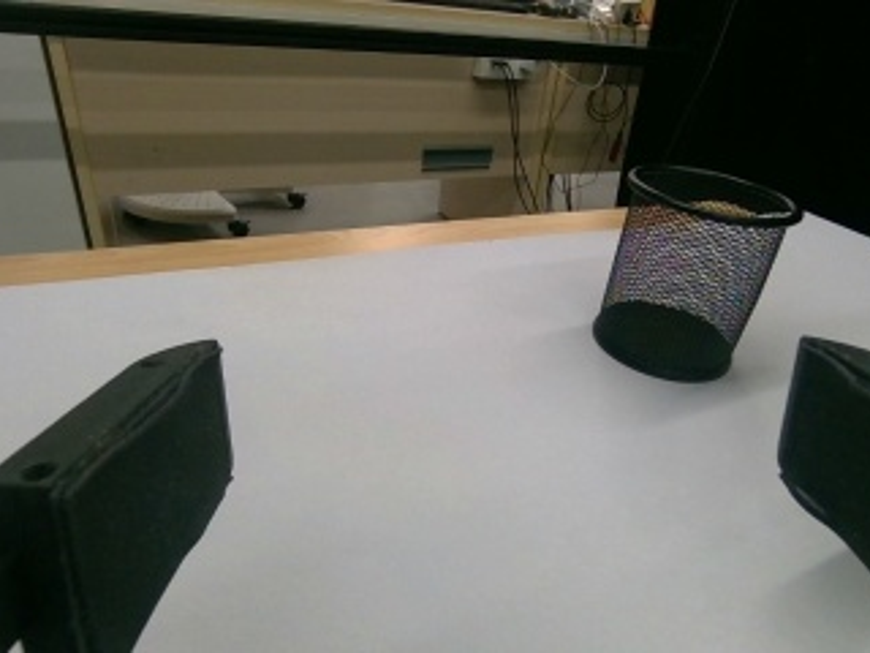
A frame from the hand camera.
Suppose a robot drags the cup a little to the left. Relative to the image, is that toward the centre or away from the centre?
toward the centre
Pushing the cup from its left side in the image, would it travel toward the edge or the middle of the photo?
the edge
